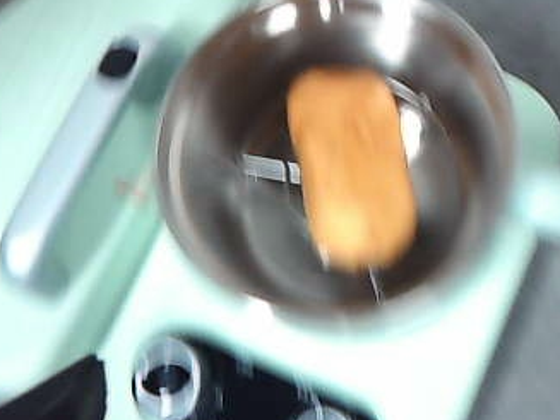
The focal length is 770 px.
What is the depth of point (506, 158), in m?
0.305
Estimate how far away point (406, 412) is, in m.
0.372
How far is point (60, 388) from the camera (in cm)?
10.8
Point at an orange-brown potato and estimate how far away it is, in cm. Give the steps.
Pixel: (343, 114)
Endpoints: (333, 68), (371, 266)
Span in pixels = sqrt((371 - 333)**2 + (266 - 68)**2) = 202 px
Real span ~ 8.8 cm
Distance from the camera = focal length * real span / span in pixels = 770 * 8.8 / 202 = 33.5 cm
